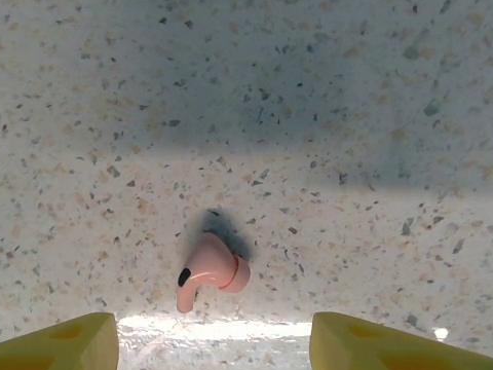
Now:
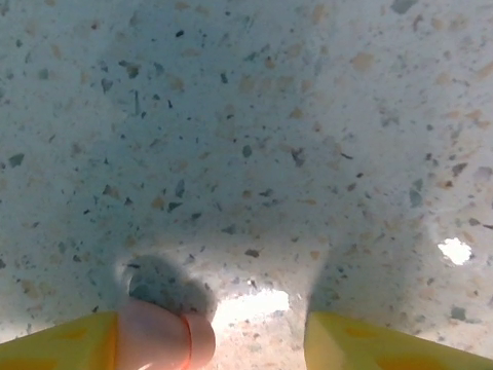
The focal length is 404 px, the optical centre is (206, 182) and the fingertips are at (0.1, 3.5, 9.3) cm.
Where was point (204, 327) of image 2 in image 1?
[245, 267]
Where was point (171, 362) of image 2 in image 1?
[221, 276]
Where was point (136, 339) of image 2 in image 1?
[203, 256]
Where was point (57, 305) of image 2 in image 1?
[154, 223]
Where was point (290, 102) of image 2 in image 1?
[348, 144]
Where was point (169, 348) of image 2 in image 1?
[224, 268]
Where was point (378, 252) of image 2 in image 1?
[372, 257]
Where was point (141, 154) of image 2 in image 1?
[249, 145]
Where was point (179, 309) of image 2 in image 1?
[232, 252]
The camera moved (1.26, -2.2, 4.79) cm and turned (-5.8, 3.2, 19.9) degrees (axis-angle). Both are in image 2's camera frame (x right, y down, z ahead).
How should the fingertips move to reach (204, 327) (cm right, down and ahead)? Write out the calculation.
Match in image 1: (245, 267)
Lens distortion: small
Without the rotation = (245, 267) rotated by (5.8, -3.2, -19.9) degrees = (241, 211)
Parallax in y = 211 − 327 = -116 px
Pixels from centre = 211 − 182 = 29 px
Depth = (focal length × move down − pixels from centre × move ahead) / parallax = (404 × (-2.2) − 29 × 4.79) / (-116) = (-888.8 − 138.91) / (-116) = -1027.71 / (-116) = 8.9 cm
Right of the camera = (x − centre x) × depth / focal length = (204 − 206) × 8.9 / 404 = 0.0 cm
Down from the camera = (y − centre y) × depth / focal length = (327 − 182) × 8.9 / 404 = 3.2 cm
From the fingertips = (right, down, depth) − fingertips = (0.0, 3.2, 8.9) − (0.1, 3.5, 9.3) = (-0.1, -0.3, -0.4) cm
Between the fingers? yes
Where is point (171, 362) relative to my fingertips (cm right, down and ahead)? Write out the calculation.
Match in image 1: (221, 276)
Lens distortion: small
Without the rotation = (221, 276) rotated by (5.8, -3.2, -19.9) degrees = (222, 228)
Parallax in y = 228 − 362 = -134 px
Pixels from centre = 228 − 182 = 46 px
Depth = (focal length × move down − pixels from centre × move ahead) / parallax = (404 × (-2.2) − 46 × 4.79) / (-134) = (-888.8 − 220.34) / (-134) = -1109.14 / (-134) = 8.3 cm
Right of the camera = (x − centre x) × depth / focal length = (171 − 206) × 8.3 / 404 = -0.7 cm
Down from the camera = (y − centre y) × depth / focal length = (362 − 182) × 8.3 / 404 = 3.7 cm
From the fingertips = (right, down, depth) − fingertips = (-0.7, 3.7, 8.3) − (0.1, 3.5, 9.3) = (-0.8, 0.2, -1.0) cm
Between the fingers? yes
